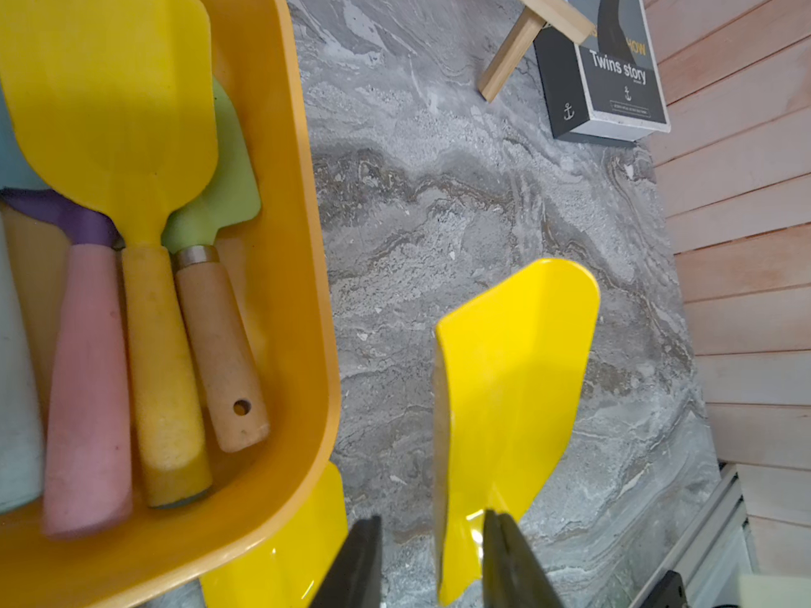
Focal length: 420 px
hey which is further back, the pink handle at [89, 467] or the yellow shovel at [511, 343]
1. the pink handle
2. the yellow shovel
1. the pink handle

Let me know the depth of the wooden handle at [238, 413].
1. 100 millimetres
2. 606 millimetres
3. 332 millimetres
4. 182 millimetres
4. 182 millimetres

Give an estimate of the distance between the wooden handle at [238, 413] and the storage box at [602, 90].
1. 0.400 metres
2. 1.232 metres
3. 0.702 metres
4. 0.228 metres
1. 0.400 metres

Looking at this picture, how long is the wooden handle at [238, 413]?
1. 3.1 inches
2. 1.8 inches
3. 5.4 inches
1. 3.1 inches

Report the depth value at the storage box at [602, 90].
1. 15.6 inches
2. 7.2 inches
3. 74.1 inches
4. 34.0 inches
1. 15.6 inches

